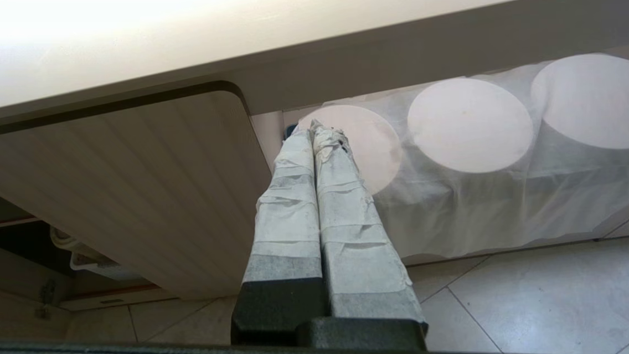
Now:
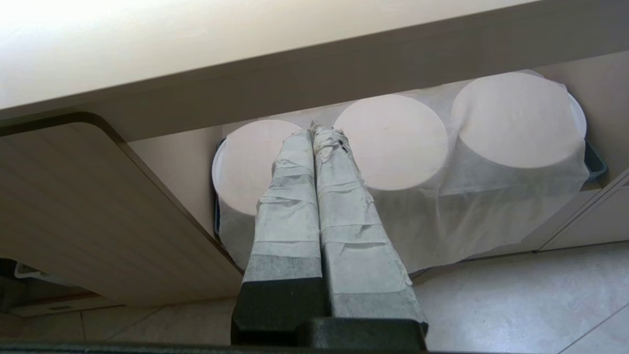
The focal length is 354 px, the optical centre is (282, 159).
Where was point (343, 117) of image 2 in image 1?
[417, 101]
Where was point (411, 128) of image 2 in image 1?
[491, 111]
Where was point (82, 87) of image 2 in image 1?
[235, 51]
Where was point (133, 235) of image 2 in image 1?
[219, 221]
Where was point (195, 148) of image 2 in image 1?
[274, 131]
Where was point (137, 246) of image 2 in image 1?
[217, 233]
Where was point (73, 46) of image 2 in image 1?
[207, 12]
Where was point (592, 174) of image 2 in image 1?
out of view
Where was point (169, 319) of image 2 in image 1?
[221, 312]
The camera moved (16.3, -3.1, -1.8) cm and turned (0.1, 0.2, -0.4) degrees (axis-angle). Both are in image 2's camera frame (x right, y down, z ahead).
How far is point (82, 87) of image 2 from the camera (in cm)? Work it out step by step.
In image 1: (235, 51)
Lens distortion: small
Corrected for the turn = (235, 51) rotated by (-0.1, -0.2, 0.4) degrees = (235, 51)
Disparity in x = 235 − 82 = 153 px
Pixels from centre = 235 − 282 = -47 px
Depth = (focal length × move right − pixels from centre × move ahead) / disparity = (354 × 16.3 − (-47) × (-1.8)) / 153 = (5770.2 − 84.6) / 153 = 5685.6 / 153 = 37.2 cm
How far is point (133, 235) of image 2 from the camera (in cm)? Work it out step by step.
In image 1: (219, 221)
Lens distortion: small
Corrected for the turn = (219, 221) rotated by (-0.1, -0.2, 0.4) degrees = (217, 221)
Disparity in x = 217 − 133 = 84 px
Pixels from centre = 217 − 282 = -65 px
Depth = (focal length × move right − pixels from centre × move ahead) / disparity = (354 × 16.3 − (-65) × (-1.8)) / 84 = (5770.2 − 117) / 84 = 5653.2 / 84 = 67.3 cm
